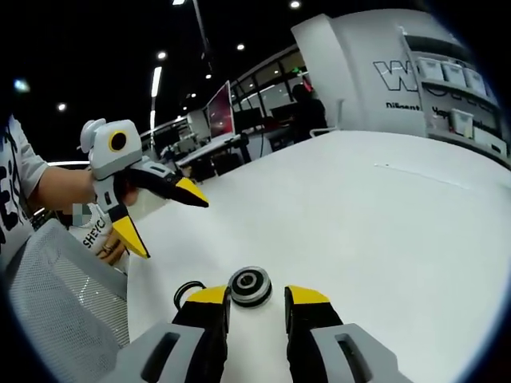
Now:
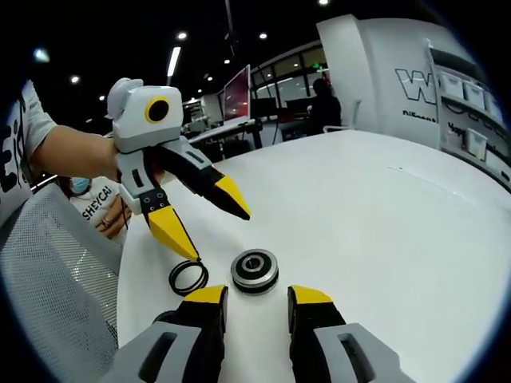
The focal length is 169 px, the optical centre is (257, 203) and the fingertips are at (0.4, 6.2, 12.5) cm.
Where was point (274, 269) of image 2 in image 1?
[266, 283]
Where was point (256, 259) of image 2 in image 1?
[249, 276]
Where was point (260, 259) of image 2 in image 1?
[253, 276]
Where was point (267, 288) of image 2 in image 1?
[262, 301]
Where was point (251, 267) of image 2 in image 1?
[245, 284]
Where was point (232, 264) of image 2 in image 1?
[229, 283]
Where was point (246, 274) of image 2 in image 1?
[241, 290]
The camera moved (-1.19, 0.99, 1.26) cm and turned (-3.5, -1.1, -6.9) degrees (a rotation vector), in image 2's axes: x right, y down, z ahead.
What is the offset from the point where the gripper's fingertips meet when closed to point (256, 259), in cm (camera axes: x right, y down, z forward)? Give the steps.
Match in image 1: (249, 276)
Lens distortion: too large to triangulate
Depth by eye ≈ 14.4 cm
Right of the camera ≈ -0.1 cm
Down from the camera ≈ 5.0 cm
From the fingertips = (right, down, depth) - fingertips = (-0.1, 5.0, 14.4) - (0.4, 6.2, 12.5) = (-0.5, -1.2, 1.9) cm
Would the fingertips close on that exact spot? no
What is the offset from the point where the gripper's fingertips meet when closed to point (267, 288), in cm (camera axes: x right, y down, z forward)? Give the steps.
Match in image 1: (262, 301)
Lens distortion: too large to triangulate
Depth by eye ≈ 13.1 cm
Right of the camera ≈ 0.9 cm
Down from the camera ≈ 7.2 cm
From the fingertips = (right, down, depth) - fingertips = (0.9, 7.2, 13.1) - (0.4, 6.2, 12.5) = (0.5, 1.0, 0.6) cm
Would the fingertips close on that exact spot? maybe
